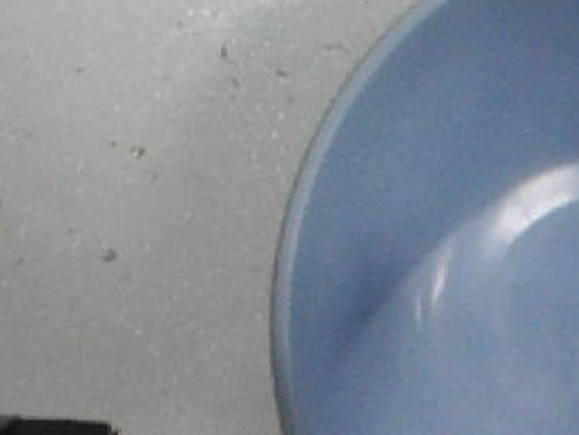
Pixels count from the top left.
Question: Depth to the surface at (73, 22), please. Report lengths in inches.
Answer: 9.4

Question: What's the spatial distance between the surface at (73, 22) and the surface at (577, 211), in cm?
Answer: 11.7

